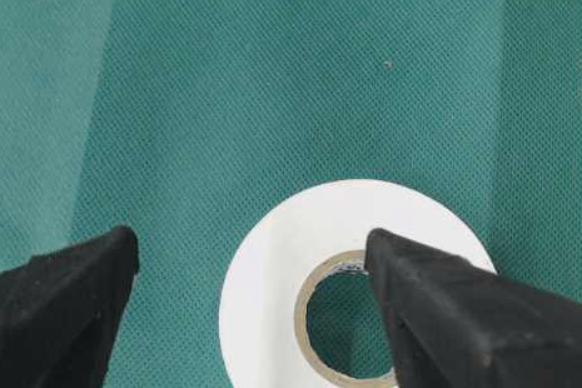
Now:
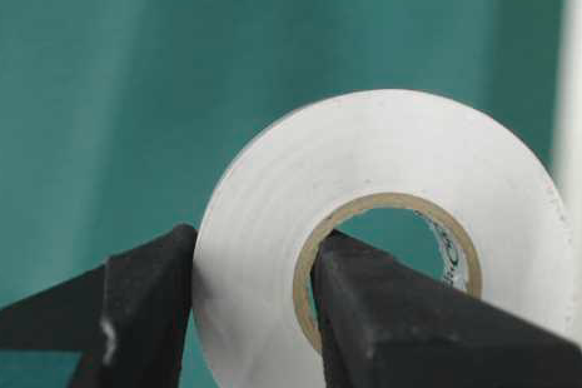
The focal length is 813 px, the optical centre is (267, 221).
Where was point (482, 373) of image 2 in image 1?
on the gripper
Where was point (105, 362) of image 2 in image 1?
on the gripper
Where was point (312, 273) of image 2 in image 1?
on the gripper
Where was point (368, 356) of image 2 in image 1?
on the gripper
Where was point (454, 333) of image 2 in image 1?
on the gripper
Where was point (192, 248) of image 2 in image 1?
on the gripper
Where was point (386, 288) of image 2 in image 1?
on the gripper
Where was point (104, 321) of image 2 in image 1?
on the gripper
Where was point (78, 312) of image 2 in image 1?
on the gripper
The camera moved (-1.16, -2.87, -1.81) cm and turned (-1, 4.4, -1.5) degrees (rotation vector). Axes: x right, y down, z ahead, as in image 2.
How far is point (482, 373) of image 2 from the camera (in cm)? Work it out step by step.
Match in image 1: it moves with the camera, so can't triangulate
Depth ~ 8.3 cm
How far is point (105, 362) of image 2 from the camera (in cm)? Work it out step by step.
Match in image 1: it moves with the camera, so can't triangulate
Depth ~ 9.1 cm
